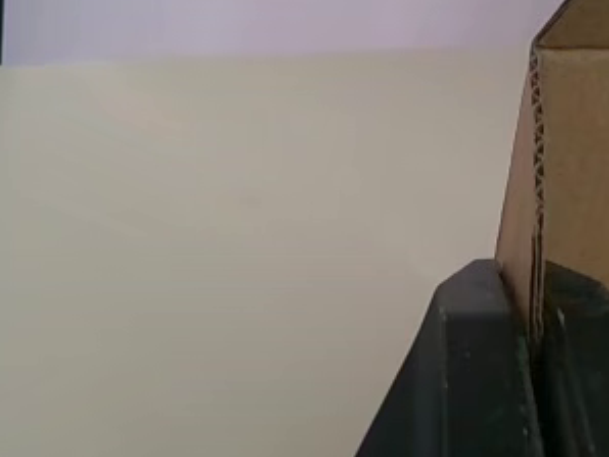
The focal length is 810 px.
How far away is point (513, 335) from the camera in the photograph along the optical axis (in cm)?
7.2

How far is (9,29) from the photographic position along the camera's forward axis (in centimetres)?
81.1

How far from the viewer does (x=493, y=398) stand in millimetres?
65

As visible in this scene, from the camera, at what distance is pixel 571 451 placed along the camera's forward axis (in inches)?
2.39

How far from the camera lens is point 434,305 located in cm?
7.8

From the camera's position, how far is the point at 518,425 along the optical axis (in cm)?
6.2
